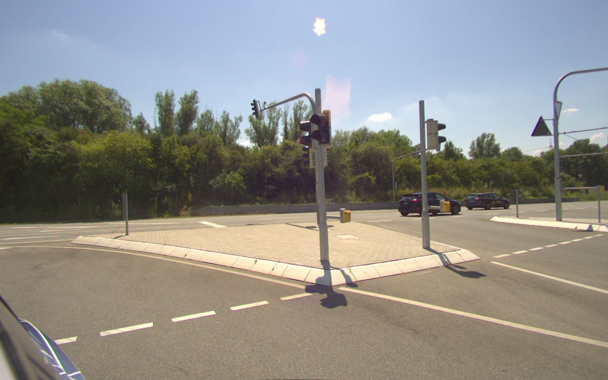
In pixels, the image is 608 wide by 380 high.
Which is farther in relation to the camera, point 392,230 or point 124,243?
point 392,230

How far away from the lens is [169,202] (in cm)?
2902

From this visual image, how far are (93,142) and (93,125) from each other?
1278cm

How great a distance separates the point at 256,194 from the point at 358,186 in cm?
1329

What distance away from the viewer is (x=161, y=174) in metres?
29.6

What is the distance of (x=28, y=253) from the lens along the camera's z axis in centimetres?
786

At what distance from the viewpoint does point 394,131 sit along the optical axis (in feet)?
195

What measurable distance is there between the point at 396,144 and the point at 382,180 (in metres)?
16.5

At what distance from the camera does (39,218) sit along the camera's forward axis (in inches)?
936

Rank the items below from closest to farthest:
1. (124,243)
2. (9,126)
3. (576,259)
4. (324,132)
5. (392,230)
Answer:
(324,132), (576,259), (124,243), (392,230), (9,126)

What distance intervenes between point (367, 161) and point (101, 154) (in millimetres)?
29691

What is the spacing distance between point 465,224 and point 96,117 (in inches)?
1484

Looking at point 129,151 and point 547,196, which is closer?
point 129,151

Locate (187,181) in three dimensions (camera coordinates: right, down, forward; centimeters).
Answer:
(-1096, -66, 3093)

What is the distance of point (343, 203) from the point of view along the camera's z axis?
35.0m

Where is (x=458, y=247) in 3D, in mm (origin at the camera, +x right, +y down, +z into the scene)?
(4026, 1431, 7996)

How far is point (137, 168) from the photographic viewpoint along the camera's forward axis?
1079 inches

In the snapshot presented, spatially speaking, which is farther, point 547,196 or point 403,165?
point 547,196

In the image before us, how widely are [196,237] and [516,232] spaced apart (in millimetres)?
10077

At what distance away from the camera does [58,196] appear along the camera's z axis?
25437 millimetres

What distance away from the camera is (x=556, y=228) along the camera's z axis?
11165 millimetres

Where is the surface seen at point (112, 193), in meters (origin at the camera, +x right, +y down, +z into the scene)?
(-15.93, 0.37, 26.98)

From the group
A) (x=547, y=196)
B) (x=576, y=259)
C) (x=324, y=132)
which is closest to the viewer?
(x=324, y=132)
